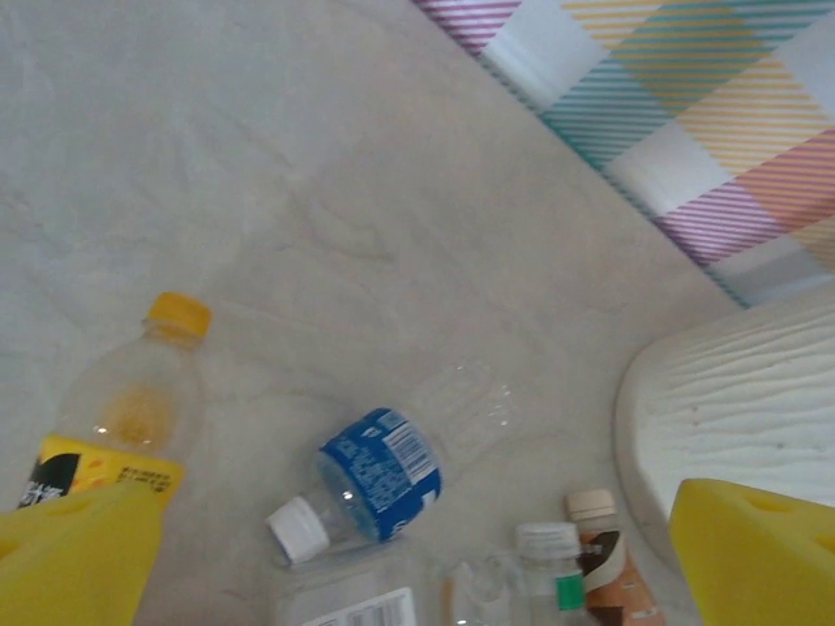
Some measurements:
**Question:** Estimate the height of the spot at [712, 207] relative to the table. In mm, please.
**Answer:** 44

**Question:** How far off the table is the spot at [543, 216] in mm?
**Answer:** 0

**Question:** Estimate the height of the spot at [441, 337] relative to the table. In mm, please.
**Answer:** 0

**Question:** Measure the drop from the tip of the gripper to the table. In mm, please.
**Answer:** 229

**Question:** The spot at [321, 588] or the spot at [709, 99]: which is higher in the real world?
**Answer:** spot at [709, 99]

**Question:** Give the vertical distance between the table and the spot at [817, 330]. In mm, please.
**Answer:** 163

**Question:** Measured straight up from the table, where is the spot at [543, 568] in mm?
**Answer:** 30

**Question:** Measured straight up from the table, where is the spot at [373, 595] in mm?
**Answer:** 50

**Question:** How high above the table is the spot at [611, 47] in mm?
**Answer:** 84

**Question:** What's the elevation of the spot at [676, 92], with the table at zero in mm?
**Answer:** 96

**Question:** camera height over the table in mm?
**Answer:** 317

